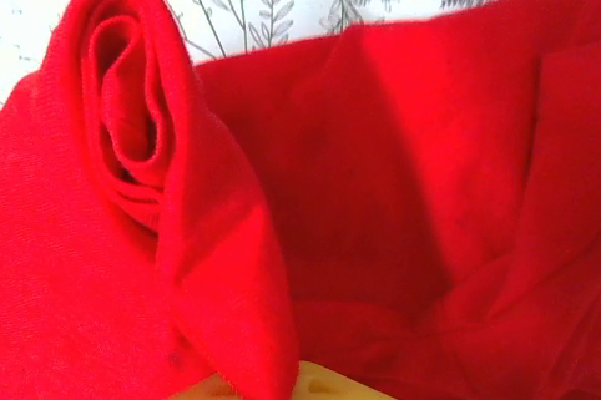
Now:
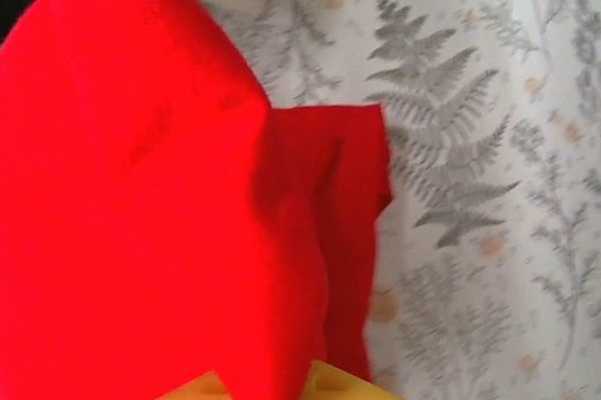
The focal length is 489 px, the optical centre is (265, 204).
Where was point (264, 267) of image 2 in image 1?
moved
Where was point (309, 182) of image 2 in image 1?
[395, 165]
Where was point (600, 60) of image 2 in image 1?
out of view
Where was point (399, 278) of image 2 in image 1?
hidden
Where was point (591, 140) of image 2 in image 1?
out of view
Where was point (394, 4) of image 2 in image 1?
out of view
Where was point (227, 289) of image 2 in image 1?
moved
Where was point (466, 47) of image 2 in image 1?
out of view
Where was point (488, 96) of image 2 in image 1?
out of view
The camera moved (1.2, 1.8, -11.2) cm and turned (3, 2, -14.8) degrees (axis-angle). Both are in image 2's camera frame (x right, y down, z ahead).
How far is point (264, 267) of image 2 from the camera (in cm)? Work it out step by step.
Match in image 1: it moved, so can't triangulate
Estimated depth: about 6.9 cm
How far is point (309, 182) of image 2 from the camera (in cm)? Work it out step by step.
Match in image 1: (395, 165)
Lens distortion: small
Without the rotation = (395, 165) rotated by (-3, -2, 14.8) degrees = (379, 223)
Parallax in x = 379 - 309 = 70 px
Pixels from centre = 379 - 265 = 114 px
Depth = (focal length * move right - pixels from centre * move ahead) / parallax = (489 * 1.2 - 114 * (-11.2)) / 70 = (586.8 - (-1276.8)) / 70 = 1863.6 / 70 = 26.6 cm
